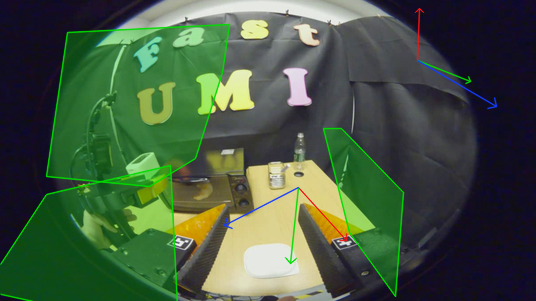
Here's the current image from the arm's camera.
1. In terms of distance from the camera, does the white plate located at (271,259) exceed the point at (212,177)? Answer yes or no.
No.
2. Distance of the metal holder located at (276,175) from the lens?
About 25.1 inches.
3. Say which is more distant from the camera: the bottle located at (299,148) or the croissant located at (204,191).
The bottle.
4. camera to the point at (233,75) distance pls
About 29.8 inches.
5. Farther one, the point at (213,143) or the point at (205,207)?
The point at (213,143).
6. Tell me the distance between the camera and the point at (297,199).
About 21.5 inches.
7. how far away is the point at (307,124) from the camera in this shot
About 36.1 inches.
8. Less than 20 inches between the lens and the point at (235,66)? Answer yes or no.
No.
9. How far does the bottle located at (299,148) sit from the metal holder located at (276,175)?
About 8.6 inches.
